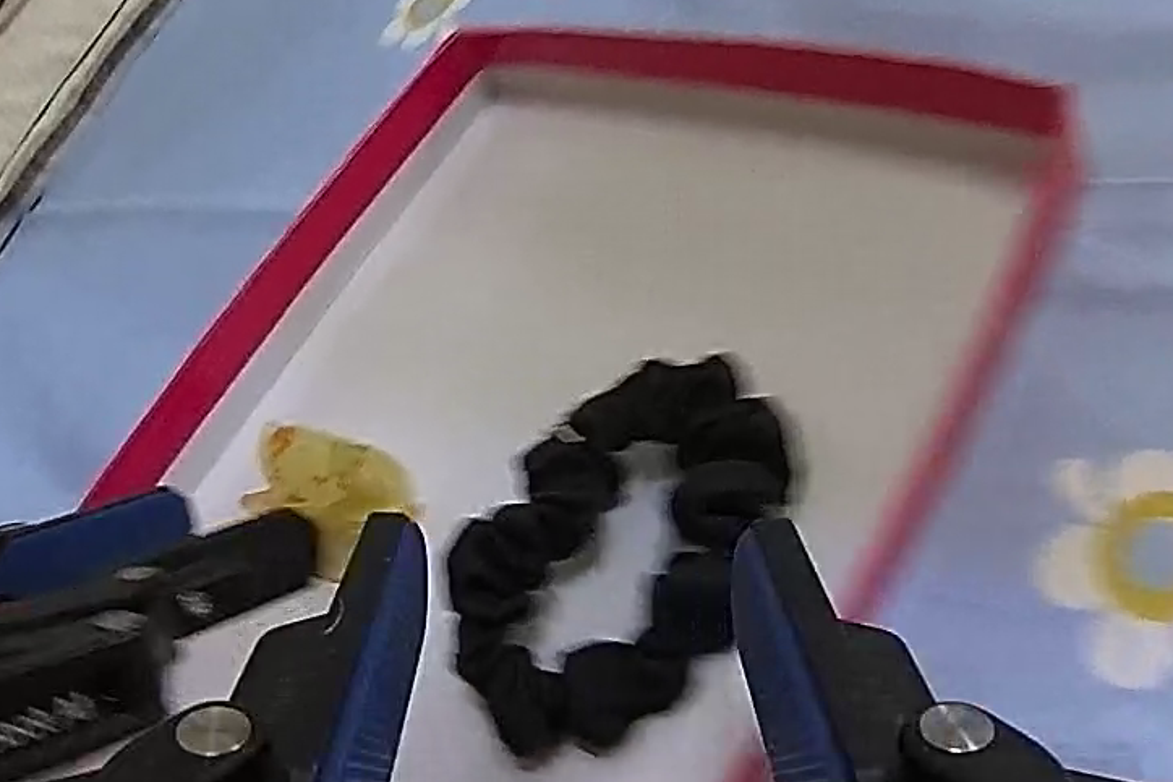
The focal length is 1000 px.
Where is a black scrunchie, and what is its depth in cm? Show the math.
Position in the image: (726, 441)
Edges: (477, 692), (777, 415)
Span in the image = √((777 − 477)² + (692 − 415)²) = 408 px
Physical span ≈ 8.2 cm
Depth = focal length × physical span / span in the image = 1000 × 8.2 / 408 = 20.1 cm
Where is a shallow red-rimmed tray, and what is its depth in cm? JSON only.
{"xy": [564, 206], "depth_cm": 29.1}
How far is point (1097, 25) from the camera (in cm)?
22.5
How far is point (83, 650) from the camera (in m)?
0.125
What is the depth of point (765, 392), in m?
0.219
